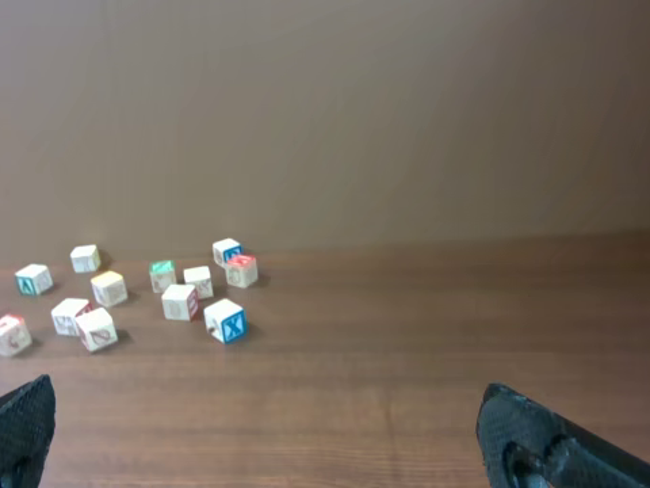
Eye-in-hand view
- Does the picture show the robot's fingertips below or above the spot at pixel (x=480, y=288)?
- The robot's fingertips appear below the spot at pixel (x=480, y=288) in the picture.
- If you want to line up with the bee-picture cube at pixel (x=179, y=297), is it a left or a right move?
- My answer: left.
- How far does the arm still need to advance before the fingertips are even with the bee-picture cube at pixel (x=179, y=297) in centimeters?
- The bee-picture cube at pixel (x=179, y=297) is 35.2 centimetres ahead.
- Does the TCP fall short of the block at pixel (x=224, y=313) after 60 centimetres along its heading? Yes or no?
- no
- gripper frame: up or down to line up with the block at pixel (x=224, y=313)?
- In the gripper's frame, pointing straight at the block at pixel (x=224, y=313) requires the gripper to move down.
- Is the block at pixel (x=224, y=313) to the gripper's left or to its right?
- Confirmed: left.
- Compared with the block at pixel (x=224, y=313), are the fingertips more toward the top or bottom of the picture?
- The fingertips are closer to the bottom edge than the block at pixel (x=224, y=313).
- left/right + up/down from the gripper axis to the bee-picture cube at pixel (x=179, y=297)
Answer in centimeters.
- In the end effector's frame, pointing the fingers straight at the bee-picture cube at pixel (x=179, y=297) calls for a shift of 10.1 centimetres left and 19.0 centimetres down.
